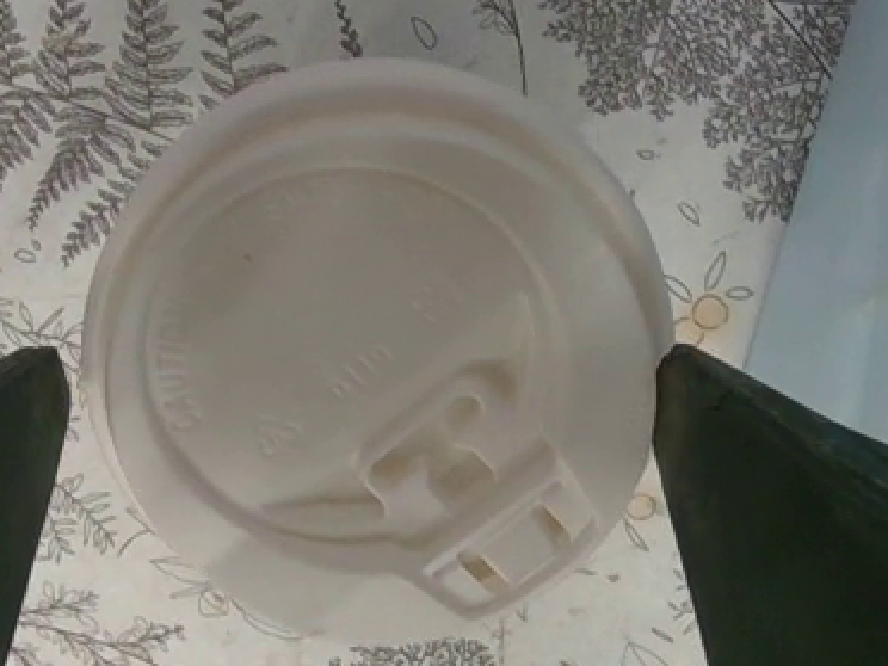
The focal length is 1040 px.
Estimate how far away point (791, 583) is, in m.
0.099
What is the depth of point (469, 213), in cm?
13.9
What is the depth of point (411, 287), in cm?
14.2
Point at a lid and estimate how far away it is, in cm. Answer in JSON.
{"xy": [380, 323], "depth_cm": 14.3}
